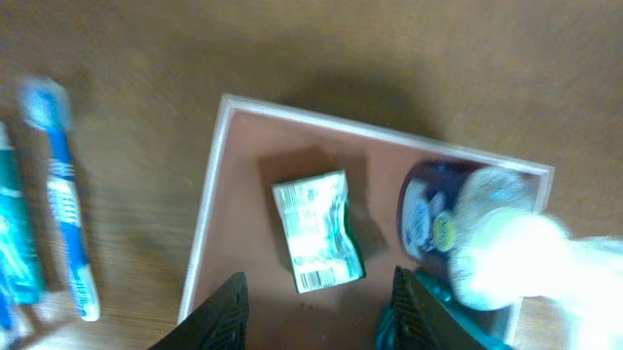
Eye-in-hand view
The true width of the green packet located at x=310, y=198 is 0.049 metres.
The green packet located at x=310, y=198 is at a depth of 0.234 metres.
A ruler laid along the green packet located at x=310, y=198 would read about 0.086 metres.
